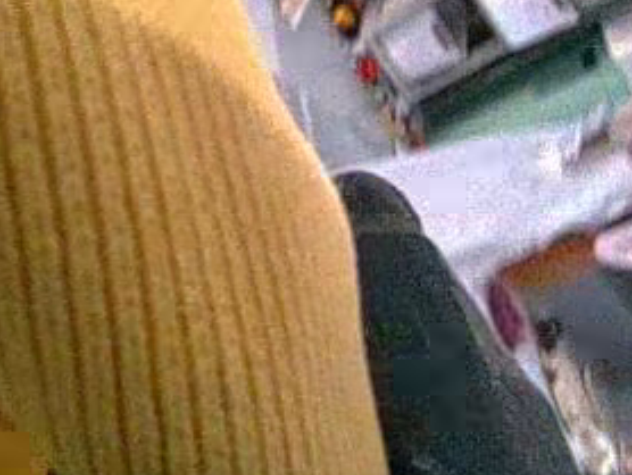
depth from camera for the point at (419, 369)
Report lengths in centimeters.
The point at (419, 369) sits about 6.6 centimeters away.
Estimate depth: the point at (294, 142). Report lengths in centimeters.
The point at (294, 142) sits about 6.4 centimeters away.
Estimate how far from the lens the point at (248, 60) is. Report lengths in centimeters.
Looks like 6.3 centimeters.
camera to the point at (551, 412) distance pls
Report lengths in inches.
Its depth is about 2.9 inches.
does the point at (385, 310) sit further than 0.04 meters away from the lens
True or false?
True.
